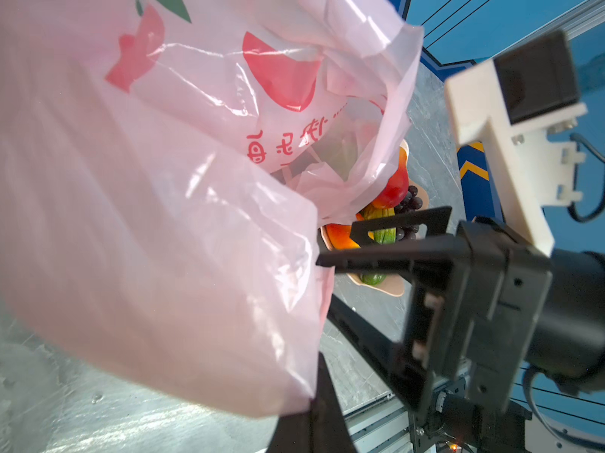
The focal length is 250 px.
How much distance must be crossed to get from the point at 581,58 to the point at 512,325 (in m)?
0.861

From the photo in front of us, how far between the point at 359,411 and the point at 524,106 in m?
0.398

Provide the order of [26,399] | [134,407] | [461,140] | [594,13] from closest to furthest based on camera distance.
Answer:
[461,140] < [26,399] < [134,407] < [594,13]

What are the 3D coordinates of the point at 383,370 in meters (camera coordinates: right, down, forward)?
(0.036, 0.060, 0.113)

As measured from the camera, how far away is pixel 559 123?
107mm

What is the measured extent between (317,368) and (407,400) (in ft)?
0.192

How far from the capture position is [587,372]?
0.361 ft

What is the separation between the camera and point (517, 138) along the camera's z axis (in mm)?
116

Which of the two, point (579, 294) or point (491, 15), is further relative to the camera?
point (491, 15)

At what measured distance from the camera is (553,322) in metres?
0.109

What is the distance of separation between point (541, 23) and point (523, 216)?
832 mm

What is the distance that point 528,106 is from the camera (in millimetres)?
109

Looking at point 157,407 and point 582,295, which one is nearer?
point 582,295

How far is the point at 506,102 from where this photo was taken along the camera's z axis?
11.2 centimetres

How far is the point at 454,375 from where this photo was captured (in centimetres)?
9.9

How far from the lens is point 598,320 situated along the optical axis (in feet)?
0.345

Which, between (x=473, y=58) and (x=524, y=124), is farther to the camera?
(x=473, y=58)

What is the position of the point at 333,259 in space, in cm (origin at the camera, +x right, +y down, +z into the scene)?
(1.5, 1.5, 12.1)

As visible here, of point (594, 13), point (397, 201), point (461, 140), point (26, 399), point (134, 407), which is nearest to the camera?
point (461, 140)

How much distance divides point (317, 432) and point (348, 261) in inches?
2.64

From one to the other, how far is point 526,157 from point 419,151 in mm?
513

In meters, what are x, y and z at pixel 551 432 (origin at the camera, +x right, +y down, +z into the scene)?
(0.315, 0.243, 0.315)

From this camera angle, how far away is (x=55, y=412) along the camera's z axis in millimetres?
199
